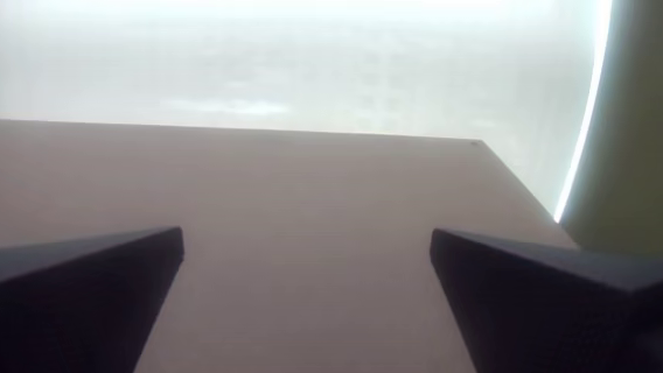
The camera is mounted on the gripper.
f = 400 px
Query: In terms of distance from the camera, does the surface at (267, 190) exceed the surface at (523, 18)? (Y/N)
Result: N.
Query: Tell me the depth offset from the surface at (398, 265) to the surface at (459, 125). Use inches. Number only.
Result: 15.1
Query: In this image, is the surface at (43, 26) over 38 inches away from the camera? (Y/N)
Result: N.
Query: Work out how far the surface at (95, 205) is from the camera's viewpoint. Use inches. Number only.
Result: 13.7
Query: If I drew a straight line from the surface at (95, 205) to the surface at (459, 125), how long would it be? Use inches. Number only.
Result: 23.5
